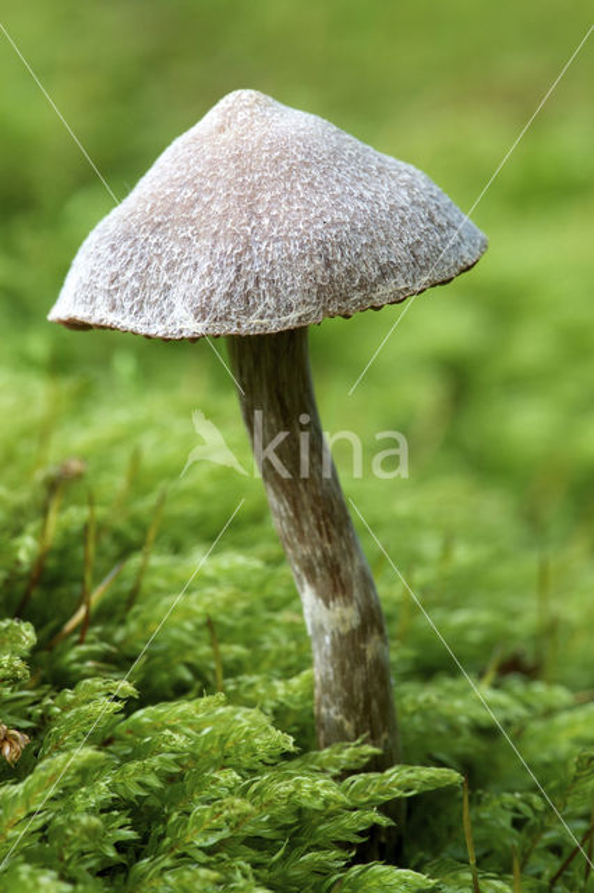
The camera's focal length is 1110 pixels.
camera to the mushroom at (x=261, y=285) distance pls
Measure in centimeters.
about 8.1 centimetres

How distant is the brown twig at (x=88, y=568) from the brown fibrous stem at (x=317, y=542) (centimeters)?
about 2.2 centimetres

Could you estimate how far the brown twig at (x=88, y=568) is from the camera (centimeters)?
about 10.3 centimetres

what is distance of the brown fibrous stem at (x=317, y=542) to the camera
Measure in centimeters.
about 9.8 centimetres

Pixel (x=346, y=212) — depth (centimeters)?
about 8.4 centimetres

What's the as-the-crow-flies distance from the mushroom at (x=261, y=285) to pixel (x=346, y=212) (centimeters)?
about 0.9 centimetres

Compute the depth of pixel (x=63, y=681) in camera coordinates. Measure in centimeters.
about 10.2 centimetres

